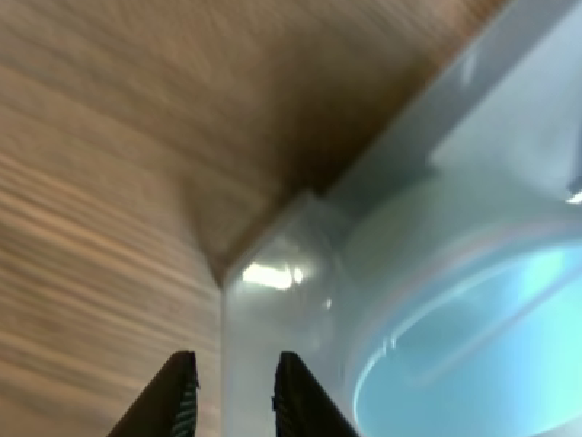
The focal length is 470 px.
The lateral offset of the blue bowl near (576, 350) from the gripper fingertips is 13.2 cm to the right.
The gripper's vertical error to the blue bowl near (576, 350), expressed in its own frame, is 5.8 cm down.
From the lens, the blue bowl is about 18.1 cm away.
